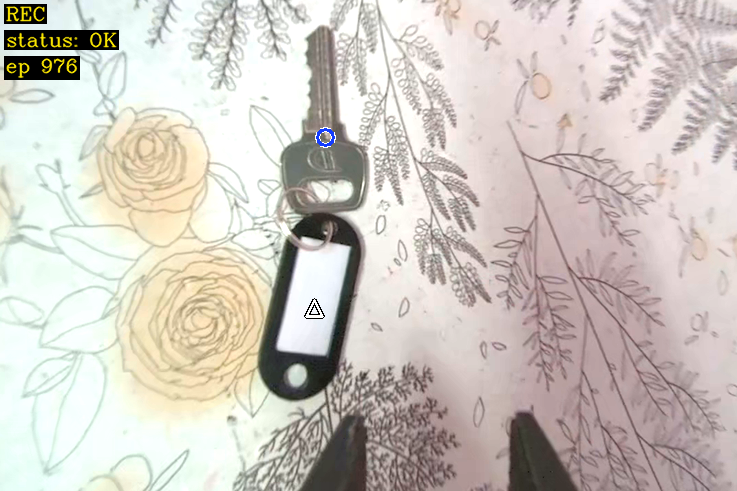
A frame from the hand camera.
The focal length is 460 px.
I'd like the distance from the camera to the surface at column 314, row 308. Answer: 131 millimetres
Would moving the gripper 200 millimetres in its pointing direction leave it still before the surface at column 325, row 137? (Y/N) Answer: N
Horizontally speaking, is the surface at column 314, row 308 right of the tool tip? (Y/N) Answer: N
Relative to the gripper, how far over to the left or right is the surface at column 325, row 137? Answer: left by 32 millimetres
